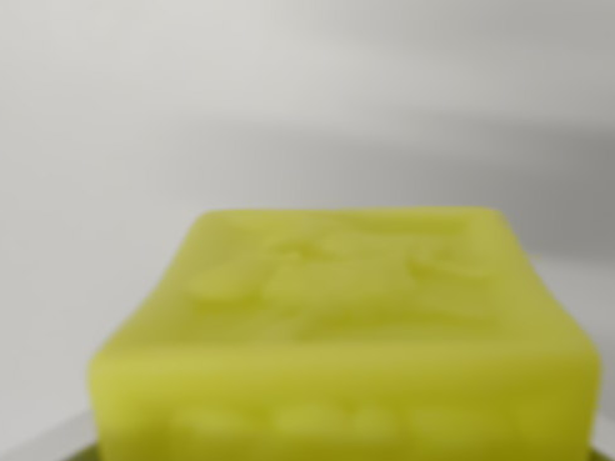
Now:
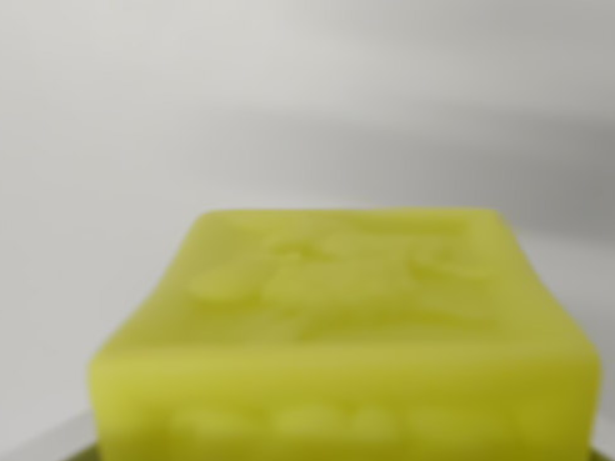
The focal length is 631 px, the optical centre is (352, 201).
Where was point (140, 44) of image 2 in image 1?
[107, 48]
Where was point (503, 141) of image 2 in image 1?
[525, 159]
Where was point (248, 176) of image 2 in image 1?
[233, 199]
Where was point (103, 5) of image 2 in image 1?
[63, 3]
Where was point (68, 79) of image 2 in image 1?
[24, 88]
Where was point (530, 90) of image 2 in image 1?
[557, 100]
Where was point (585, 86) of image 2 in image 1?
out of view
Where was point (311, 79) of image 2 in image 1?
[305, 88]
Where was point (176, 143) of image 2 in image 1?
[151, 161]
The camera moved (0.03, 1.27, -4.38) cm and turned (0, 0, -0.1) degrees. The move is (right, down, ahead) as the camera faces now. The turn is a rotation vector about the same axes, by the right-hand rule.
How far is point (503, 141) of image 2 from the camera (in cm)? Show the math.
In image 1: (525, 159)
Lens distortion: small
With the camera's turn undone = (525, 159) rotated by (0, 0, 0.1) degrees = (525, 159)
Shift in x = 525 − 503 = 22 px
Pixels from centre = 525 − 352 = 173 px
Depth = (focal length × move right − pixels from centre × move ahead) / shift = (631 × 0.03 − 173 × (-4.38)) / 22 = (18.93 − (-757.74)) / 22 = 776.67 / 22 = 35.3 cm
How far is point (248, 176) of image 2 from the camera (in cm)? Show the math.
In image 1: (233, 199)
Lens distortion: small
With the camera's turn undone = (233, 199) rotated by (0, 0, 0.1) degrees = (233, 199)
Shift in y = 199 − 176 = 23 px
Pixels from centre = 199 − 201 = -2 px
Depth = (focal length × move down − pixels from centre × move ahead) / shift = (631 × 1.27 − (-2) × (-4.38)) / 23 = (801.37 − 8.76) / 23 = 792.61 / 23 = 34.5 cm
